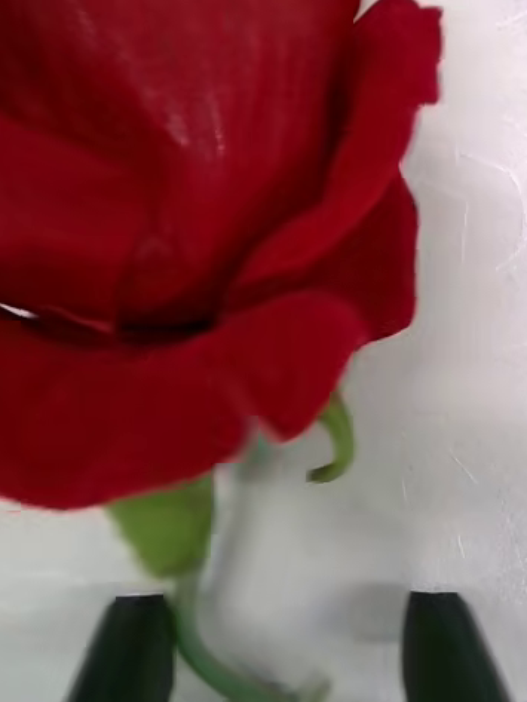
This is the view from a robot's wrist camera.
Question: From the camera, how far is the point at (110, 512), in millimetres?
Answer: about 110 millimetres

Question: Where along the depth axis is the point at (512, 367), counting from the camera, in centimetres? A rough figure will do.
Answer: about 10 centimetres

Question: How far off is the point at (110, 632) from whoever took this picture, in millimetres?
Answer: about 84 millimetres

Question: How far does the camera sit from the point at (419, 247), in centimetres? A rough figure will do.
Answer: about 10 centimetres

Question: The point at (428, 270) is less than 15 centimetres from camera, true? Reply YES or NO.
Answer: YES

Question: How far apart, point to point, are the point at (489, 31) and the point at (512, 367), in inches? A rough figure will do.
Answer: about 2 inches

